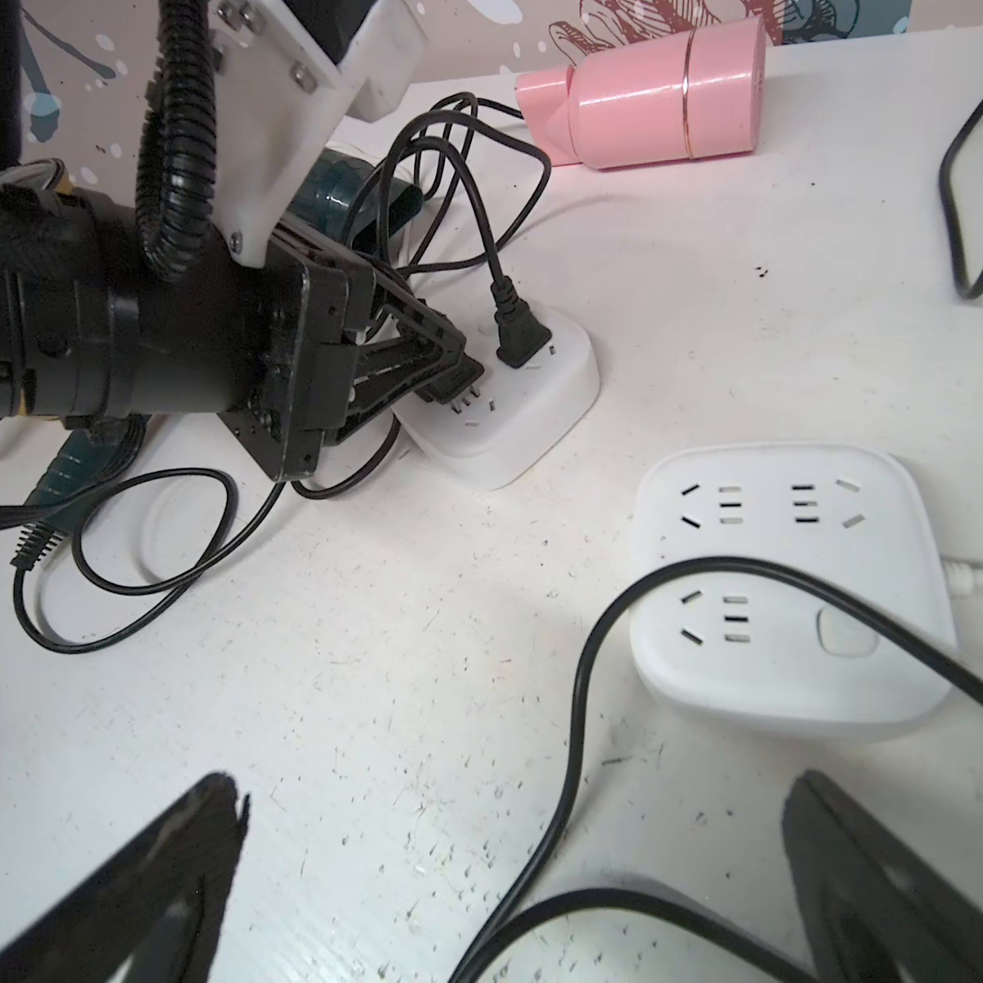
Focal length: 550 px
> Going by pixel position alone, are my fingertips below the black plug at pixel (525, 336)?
Yes
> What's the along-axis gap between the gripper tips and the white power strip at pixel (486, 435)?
~18.3 cm
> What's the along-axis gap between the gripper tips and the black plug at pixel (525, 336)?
~21.6 cm
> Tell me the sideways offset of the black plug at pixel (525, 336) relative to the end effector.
0.4 cm to the right
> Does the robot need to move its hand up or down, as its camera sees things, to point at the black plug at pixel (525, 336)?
Up
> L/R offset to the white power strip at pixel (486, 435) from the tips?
1.4 cm to the left
